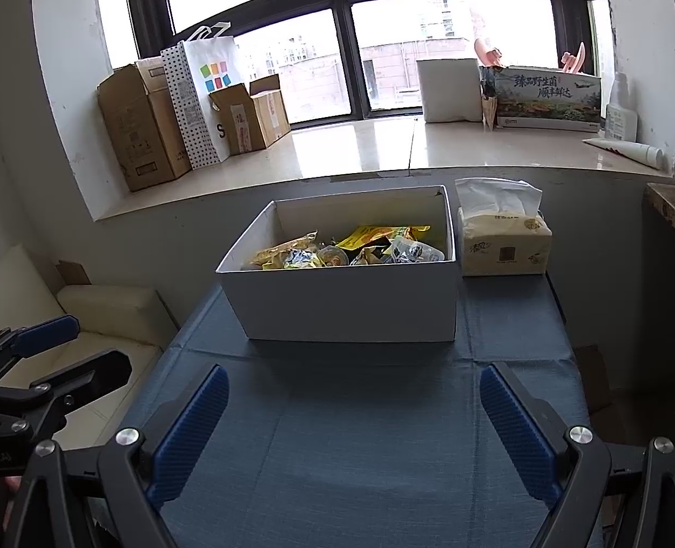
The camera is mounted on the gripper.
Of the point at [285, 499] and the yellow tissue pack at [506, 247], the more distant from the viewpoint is the yellow tissue pack at [506, 247].
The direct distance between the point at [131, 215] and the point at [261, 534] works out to 80.4cm.
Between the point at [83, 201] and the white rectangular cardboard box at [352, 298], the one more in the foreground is the white rectangular cardboard box at [352, 298].
